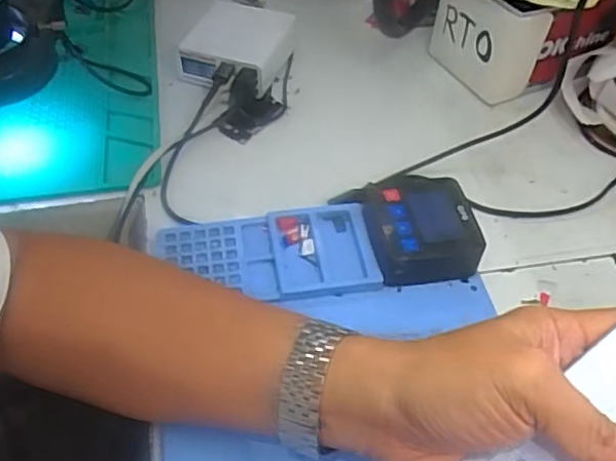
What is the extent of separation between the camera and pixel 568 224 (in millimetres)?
470

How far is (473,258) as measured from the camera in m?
0.411

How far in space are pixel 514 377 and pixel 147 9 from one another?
56.5cm

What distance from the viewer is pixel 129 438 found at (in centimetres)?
48.2

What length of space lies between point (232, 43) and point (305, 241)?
0.725 ft

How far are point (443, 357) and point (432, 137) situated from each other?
1.140 ft

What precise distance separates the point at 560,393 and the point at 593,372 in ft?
0.133

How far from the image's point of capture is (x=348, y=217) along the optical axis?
1.458 feet

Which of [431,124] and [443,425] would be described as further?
[431,124]

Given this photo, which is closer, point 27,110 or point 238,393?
point 238,393

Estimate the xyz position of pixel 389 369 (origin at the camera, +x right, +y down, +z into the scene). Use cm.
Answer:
(3.6, 6.2, 27.4)

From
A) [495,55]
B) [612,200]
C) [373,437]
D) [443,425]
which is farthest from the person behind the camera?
[495,55]

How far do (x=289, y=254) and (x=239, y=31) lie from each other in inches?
9.71

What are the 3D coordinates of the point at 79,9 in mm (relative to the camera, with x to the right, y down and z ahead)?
(-249, -241, 637)

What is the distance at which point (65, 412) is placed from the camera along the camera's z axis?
0.479 metres

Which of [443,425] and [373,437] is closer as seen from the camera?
[443,425]

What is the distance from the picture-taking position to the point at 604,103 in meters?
0.531

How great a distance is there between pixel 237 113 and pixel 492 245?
0.242m

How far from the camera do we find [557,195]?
48.6cm

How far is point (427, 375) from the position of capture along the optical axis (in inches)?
10.24

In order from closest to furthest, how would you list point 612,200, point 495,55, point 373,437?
point 373,437 < point 612,200 < point 495,55

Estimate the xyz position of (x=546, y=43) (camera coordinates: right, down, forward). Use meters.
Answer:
(0.204, -0.161, 0.524)

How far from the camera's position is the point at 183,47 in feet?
1.804
